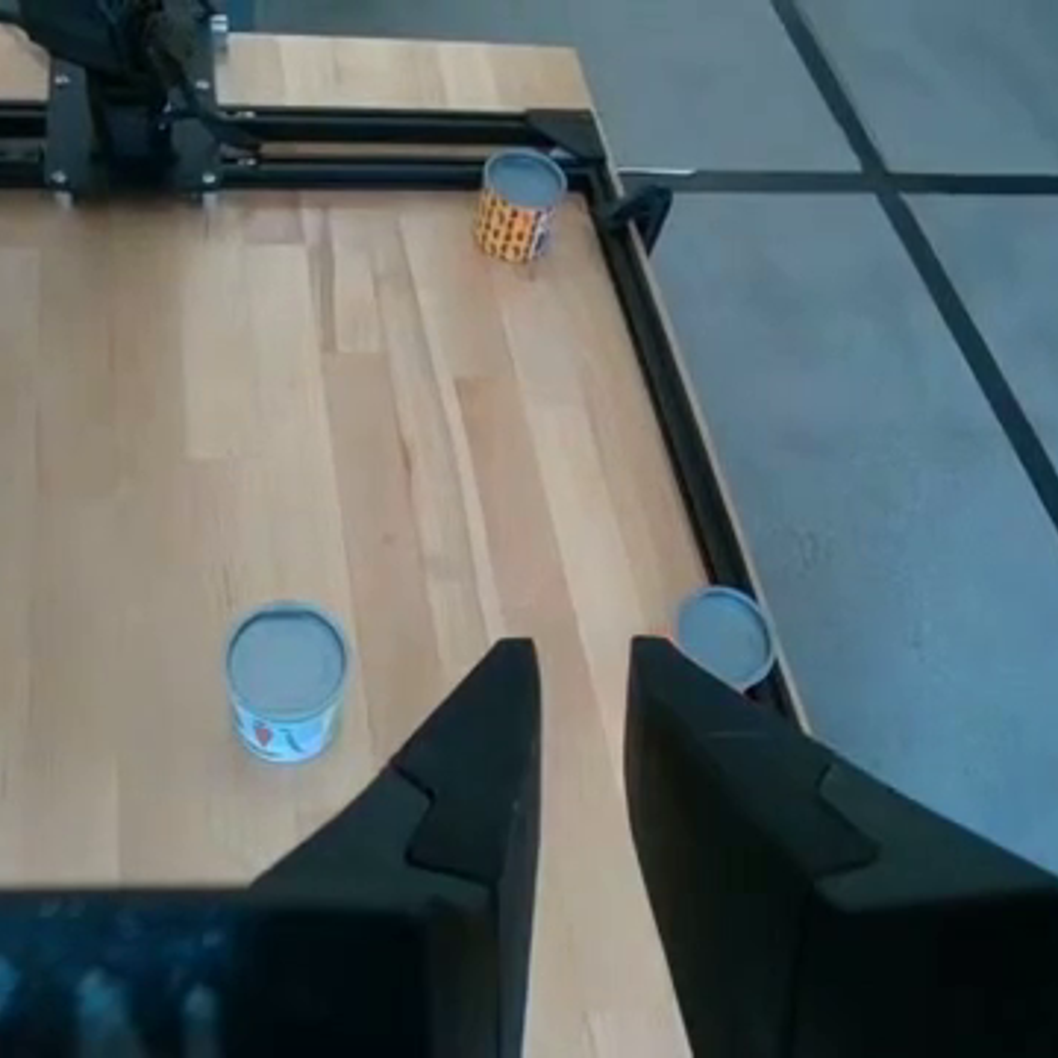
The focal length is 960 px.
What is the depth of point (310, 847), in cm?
6.0
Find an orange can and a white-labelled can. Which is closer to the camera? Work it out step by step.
Orange can: pixel (527, 186), depth ≈ 72.9 cm
White-labelled can: pixel (286, 648), depth ≈ 49.4 cm
Comparison: 49.4 < 72.9
Closer to the camera: white-labelled can
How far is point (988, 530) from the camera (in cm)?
183.2
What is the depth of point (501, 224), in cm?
73.8
